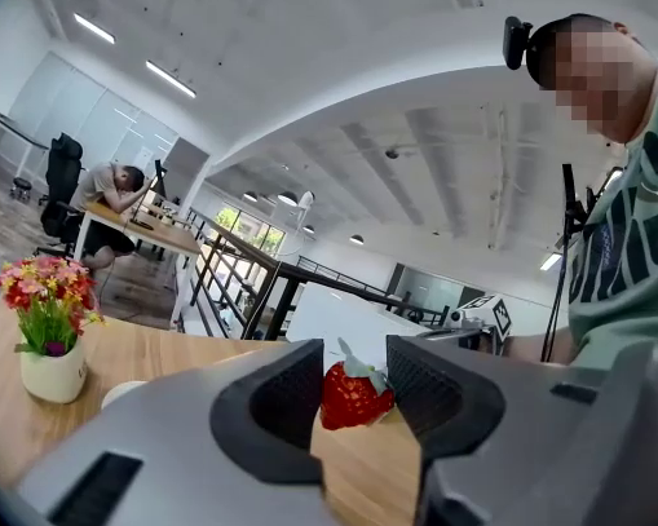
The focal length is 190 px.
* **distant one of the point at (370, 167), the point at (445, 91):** point at (370, 167)
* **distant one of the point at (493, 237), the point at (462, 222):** point at (462, 222)
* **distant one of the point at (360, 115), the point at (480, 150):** point at (480, 150)
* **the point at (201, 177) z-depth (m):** 4.0
